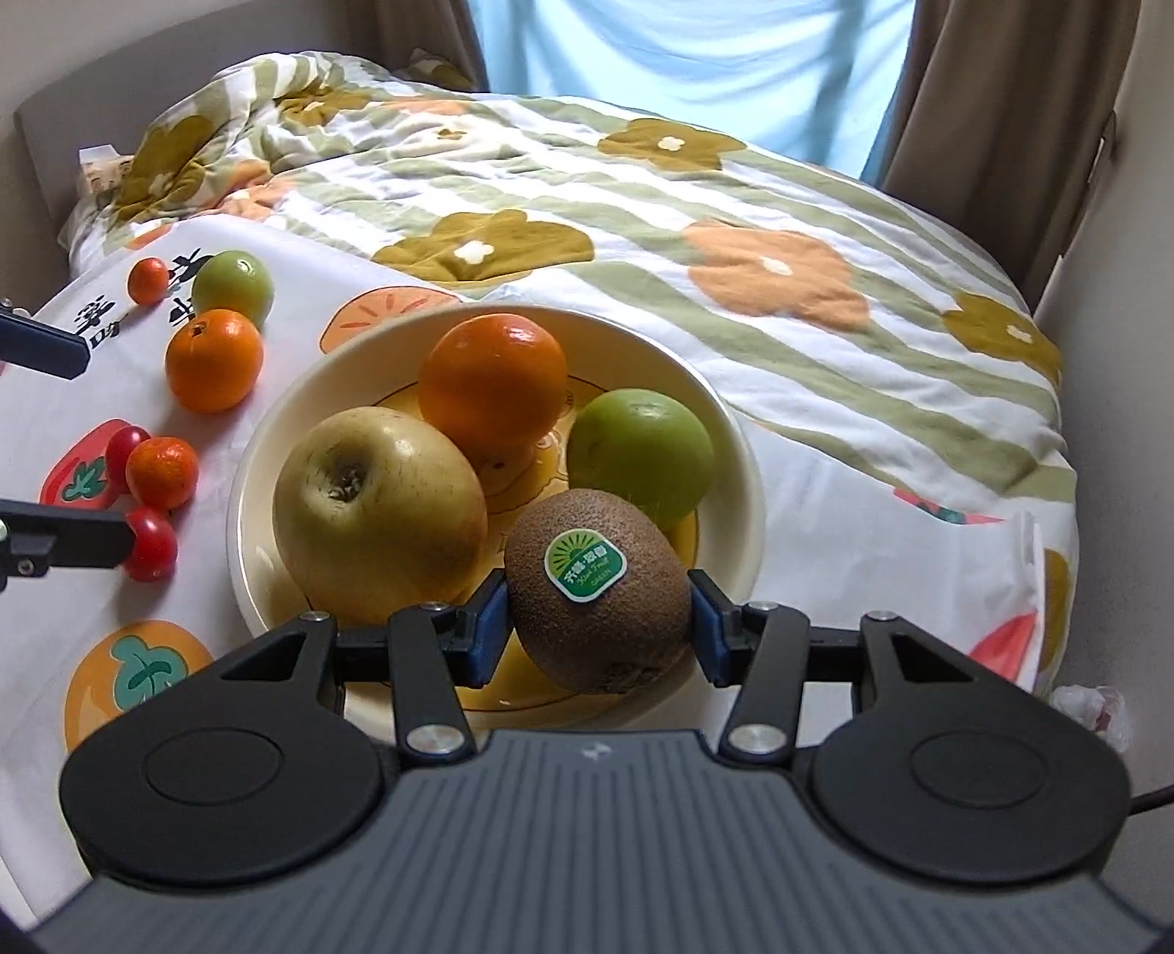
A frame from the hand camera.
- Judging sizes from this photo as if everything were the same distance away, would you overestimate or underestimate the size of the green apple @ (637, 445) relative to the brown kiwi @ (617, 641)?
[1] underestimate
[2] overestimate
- 1
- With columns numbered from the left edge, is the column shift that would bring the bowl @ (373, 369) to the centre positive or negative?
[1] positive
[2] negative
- 1
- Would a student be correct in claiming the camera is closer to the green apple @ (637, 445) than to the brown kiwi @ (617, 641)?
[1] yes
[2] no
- 2
